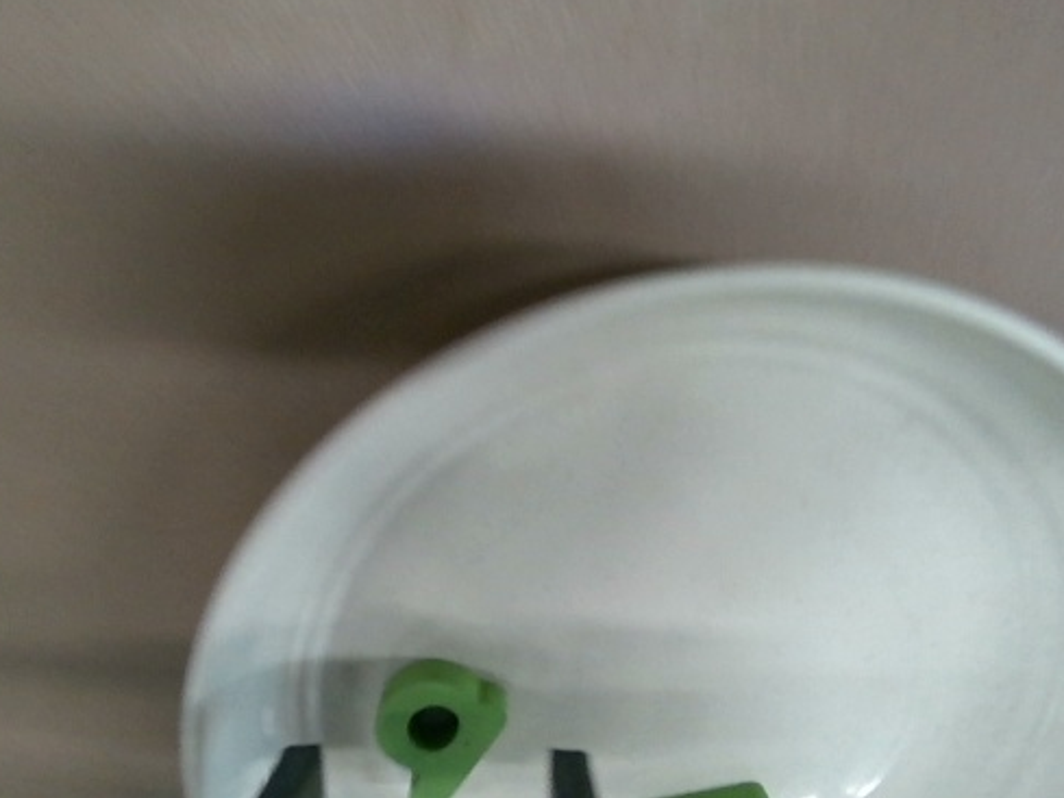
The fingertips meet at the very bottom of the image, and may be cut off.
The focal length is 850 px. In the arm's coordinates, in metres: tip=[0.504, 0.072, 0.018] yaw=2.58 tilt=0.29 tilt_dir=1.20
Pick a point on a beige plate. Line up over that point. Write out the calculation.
Beige plate: pixel (882, 509)
Spot straight below the gripper: (439, 757)
Error right in the picture ≈ 0.090 m
Error up in the picture ≈ 0.049 m
Picture right, in the arm's axes = (cos(yaw), sin(yaw)) = (cos(2.58), sin(2.58)) = (-0.846, 0.533)
Picture up, in the arm's axes = (-sin(yaw), cos(yaw)) = (-0.533, -0.846)
Move = error right × picture right + error up × picture up = 0.090 × (-0.846, 0.533) + 0.049 × (-0.533, -0.846) = (-0.102, 0.007) m
Target = tip + move = (0.504, 0.072) + (-0.102, 0.007) = (0.402, 0.079) m
Length of the move = √((-0.102)² + 0.007²) = 0.102 m
Already lined up (within 0.02 m)? 0.102 ≥ 0.02, so no
